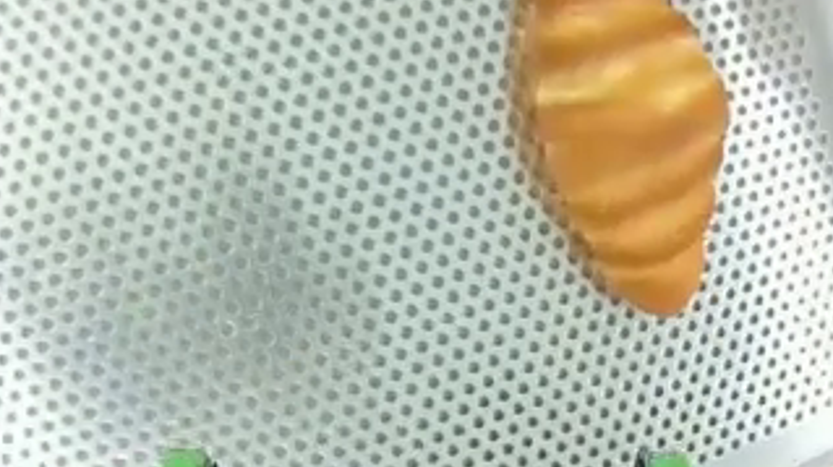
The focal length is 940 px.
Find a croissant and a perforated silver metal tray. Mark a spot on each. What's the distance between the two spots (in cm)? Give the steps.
Croissant: pixel (620, 90), depth ≈ 30.4 cm
Perforated silver metal tray: pixel (173, 181), depth ≈ 32.0 cm
Gap in the image plane ≈ 15.4 cm
Depth gap = 32.0 - 30.4 = 1.6 cm
Straight-line distance = sqrt(gap in the image plane^2 + depth gap^2) = sqrt(15.4^2 + 1.6^2) = 15.5 cm
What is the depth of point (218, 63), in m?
0.321
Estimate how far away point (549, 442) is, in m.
0.354
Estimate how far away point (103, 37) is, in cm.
31.2
